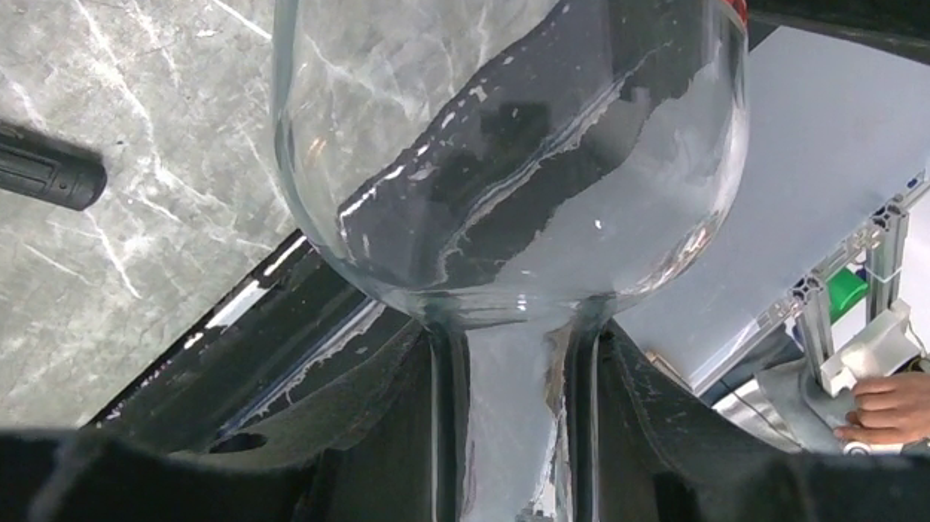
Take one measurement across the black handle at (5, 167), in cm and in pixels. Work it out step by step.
Physical span ≈ 1.8 cm
Opposite edges: (0, 188), (15, 135)
Apparent span = √((15 − 0)² + (188 − 135)²) = 55 px
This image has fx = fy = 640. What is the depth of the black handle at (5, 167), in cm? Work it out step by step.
Depth = focal length × physical span ÷ apparent span = 640 × 1.8 ÷ 55 = 20.9 cm
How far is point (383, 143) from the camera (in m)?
0.093
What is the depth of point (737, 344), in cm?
72.7
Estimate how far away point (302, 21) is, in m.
0.099
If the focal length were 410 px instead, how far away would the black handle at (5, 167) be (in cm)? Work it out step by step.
Depth = focal length × physical span ÷ apparent span = 410 × 1.8 ÷ 55 = 13.4 cm
